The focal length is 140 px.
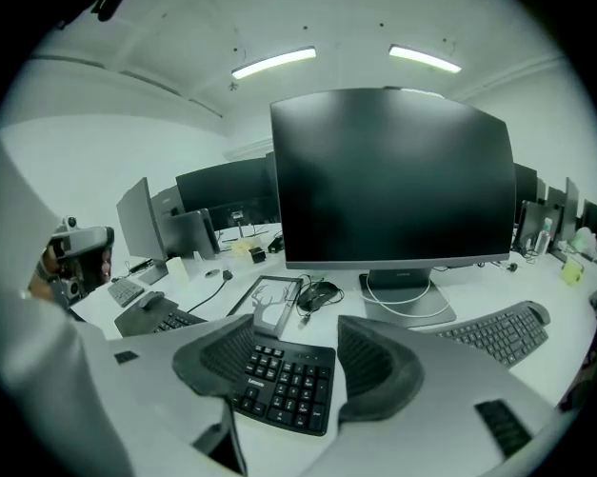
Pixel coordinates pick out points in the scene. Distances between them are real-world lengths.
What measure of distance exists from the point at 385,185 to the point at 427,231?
10.4cm

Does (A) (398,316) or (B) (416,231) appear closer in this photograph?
(B) (416,231)

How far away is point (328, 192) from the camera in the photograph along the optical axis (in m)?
0.218

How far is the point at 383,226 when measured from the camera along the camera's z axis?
20.6 cm

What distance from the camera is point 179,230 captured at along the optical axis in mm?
638

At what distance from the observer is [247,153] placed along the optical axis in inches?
108.56

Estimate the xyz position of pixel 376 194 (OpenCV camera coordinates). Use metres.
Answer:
(0.119, -0.067, 0.199)

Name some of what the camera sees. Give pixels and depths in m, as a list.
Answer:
- broad dark monitor (393,174): 0.185 m

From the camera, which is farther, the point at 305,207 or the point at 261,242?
the point at 261,242

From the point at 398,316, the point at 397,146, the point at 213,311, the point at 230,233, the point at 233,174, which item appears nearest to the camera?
the point at 397,146

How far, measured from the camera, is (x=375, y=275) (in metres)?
0.321

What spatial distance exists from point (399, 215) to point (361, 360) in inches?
8.12

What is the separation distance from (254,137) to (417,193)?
11.368 feet

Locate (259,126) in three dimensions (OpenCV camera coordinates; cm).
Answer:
(-83.0, -240.2, 256.2)

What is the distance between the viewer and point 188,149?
72.47 inches

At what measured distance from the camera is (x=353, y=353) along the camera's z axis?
7.7 centimetres

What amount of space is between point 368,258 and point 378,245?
2.8 centimetres

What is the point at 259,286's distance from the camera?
40.8 cm
